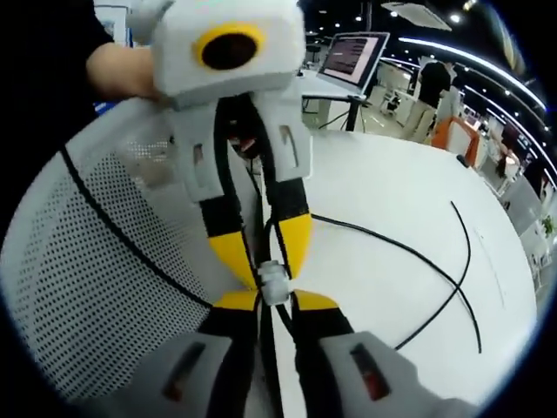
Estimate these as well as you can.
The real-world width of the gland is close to 2 cm.
